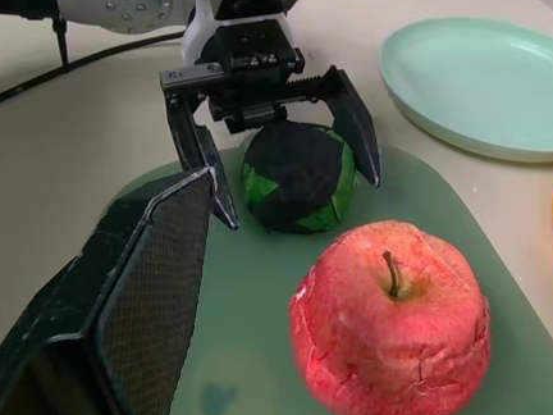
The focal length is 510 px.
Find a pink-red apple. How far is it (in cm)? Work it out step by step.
Position in the image: (391, 309)
Edges: (301, 373), (477, 285)
Apparent size = √((477 − 301)² + (373 − 285)²) = 197 px
True size ≈ 7.2 cm
Distance = focal length × true size ÷ apparent size = 510 × 7.2 ÷ 197 = 18.6 cm
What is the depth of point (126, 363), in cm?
6.2
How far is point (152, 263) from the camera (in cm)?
7.0
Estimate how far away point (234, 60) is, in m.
0.248
